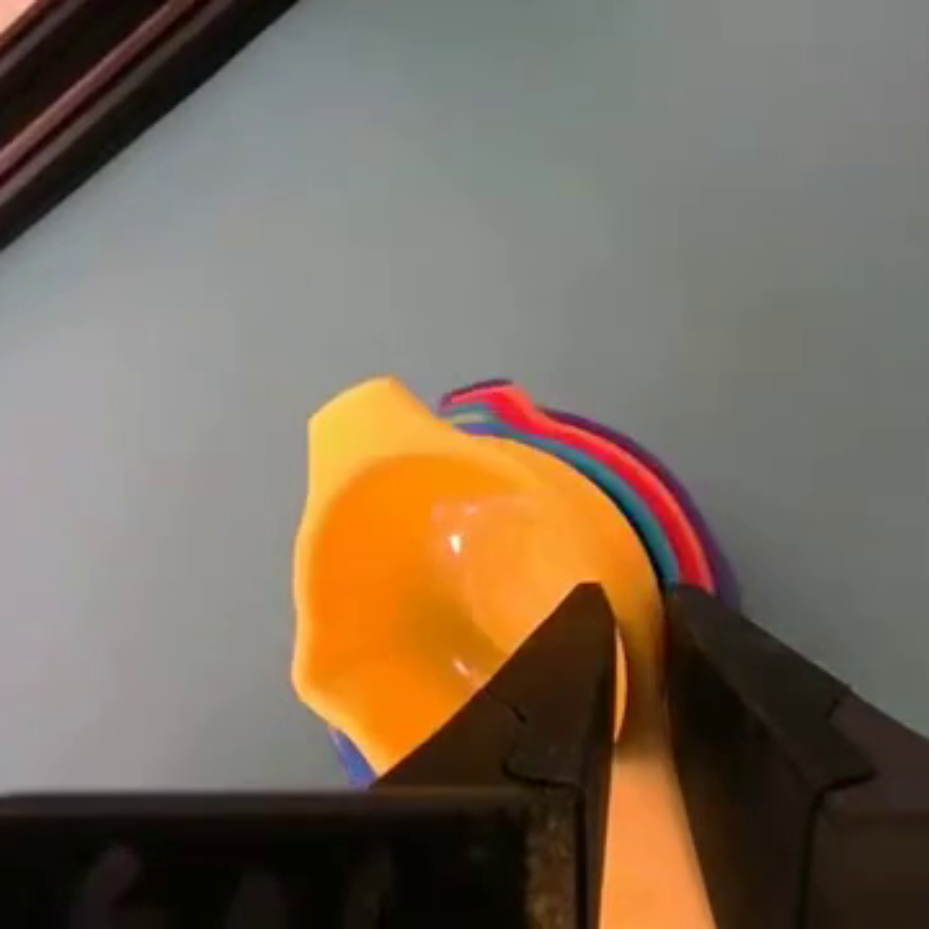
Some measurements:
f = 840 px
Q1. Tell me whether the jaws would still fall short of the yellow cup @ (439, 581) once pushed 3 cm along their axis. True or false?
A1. False

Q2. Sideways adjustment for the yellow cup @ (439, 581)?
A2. Left: 0.028 m

